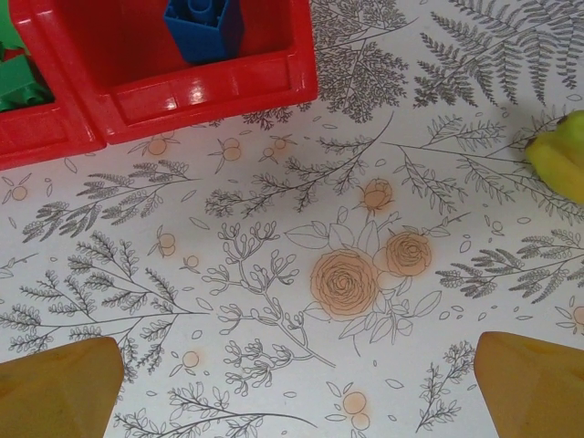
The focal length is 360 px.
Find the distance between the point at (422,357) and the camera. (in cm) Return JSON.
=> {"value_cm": 19.8}
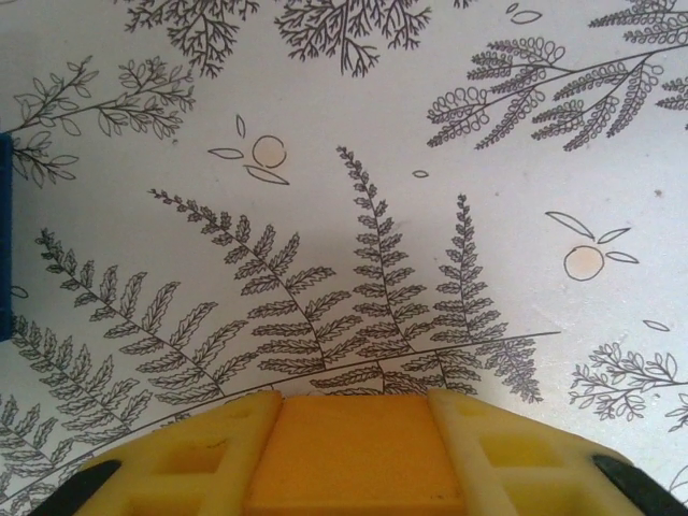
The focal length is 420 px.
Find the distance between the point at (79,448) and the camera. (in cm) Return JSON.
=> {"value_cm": 10.0}
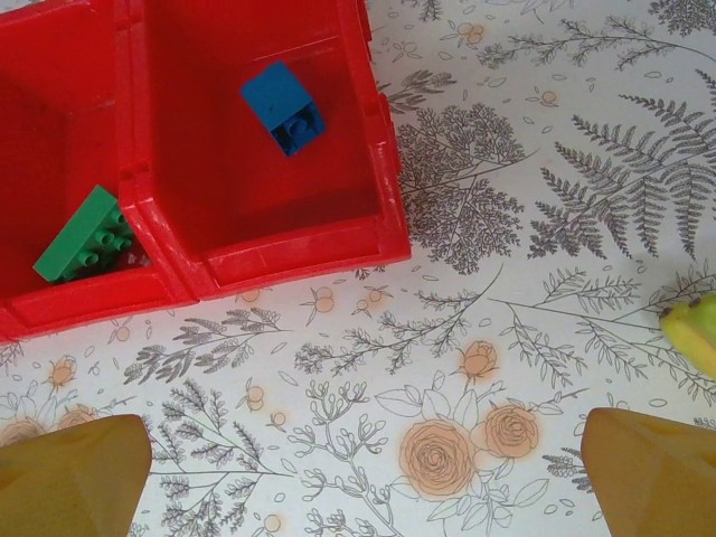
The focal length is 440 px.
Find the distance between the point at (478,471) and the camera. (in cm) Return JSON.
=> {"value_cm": 22.5}
